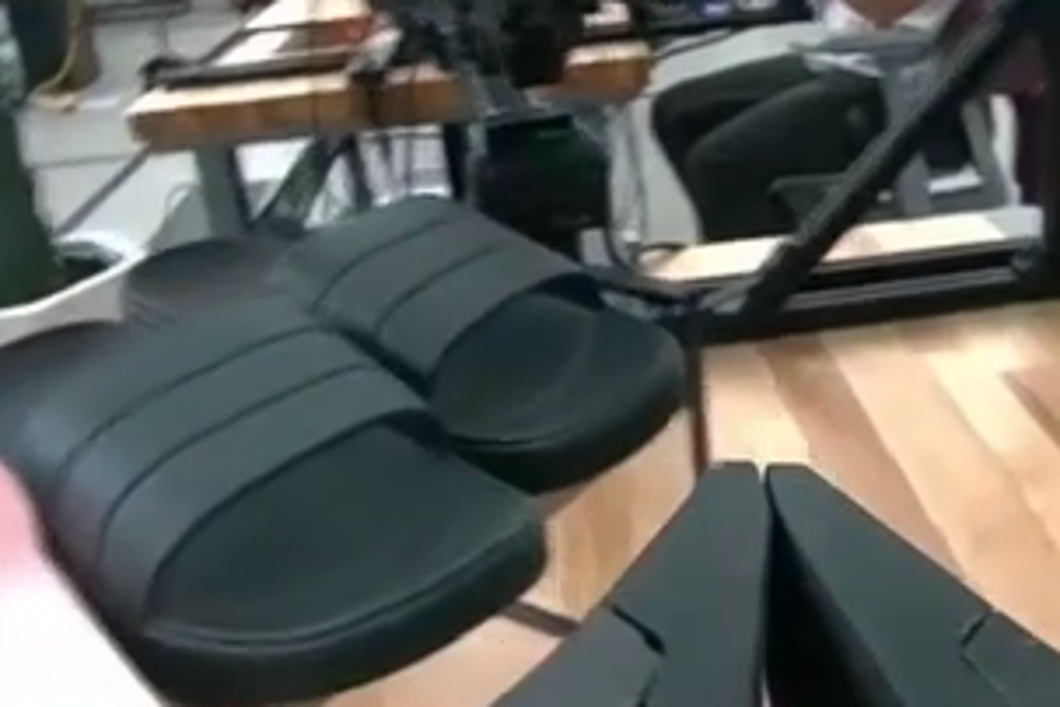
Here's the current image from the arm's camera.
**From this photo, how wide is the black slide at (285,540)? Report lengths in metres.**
0.092 metres

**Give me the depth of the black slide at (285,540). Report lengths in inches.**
10.9 inches

